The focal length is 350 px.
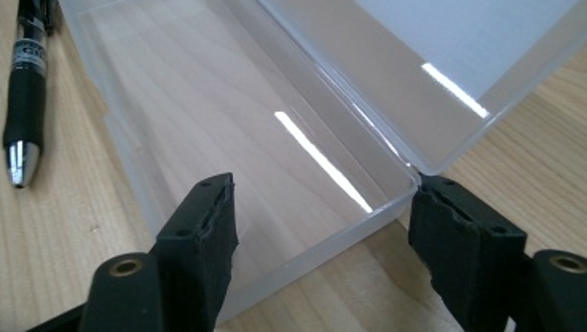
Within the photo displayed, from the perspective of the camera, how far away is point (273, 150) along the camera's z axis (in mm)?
111

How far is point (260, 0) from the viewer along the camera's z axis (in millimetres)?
172

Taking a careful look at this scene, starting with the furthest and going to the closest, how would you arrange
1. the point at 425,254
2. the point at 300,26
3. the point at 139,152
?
the point at 300,26, the point at 139,152, the point at 425,254

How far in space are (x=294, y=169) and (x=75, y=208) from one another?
0.076 meters

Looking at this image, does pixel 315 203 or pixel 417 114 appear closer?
pixel 315 203

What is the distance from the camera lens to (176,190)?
0.101 m

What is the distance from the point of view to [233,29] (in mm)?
162

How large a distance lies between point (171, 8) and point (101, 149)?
8.5 centimetres

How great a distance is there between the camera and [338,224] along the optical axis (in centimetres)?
9.5

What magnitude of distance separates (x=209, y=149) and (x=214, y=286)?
0.052 meters

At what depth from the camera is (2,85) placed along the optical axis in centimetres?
14.9

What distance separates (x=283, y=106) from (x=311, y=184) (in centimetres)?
3.8

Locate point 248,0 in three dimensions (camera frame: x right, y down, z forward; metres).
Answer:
(-0.022, -0.081, 0.172)

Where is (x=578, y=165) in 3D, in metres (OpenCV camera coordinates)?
(0.100, 0.000, 0.121)

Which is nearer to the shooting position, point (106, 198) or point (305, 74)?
point (106, 198)

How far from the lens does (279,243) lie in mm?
92

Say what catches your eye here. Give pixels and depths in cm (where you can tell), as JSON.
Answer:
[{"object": "black pen", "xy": [27, 79], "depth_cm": 13.7}, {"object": "lid", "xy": [434, 71]}, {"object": "box", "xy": [219, 126], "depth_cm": 11.9}]

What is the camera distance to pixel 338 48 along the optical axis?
0.151 m
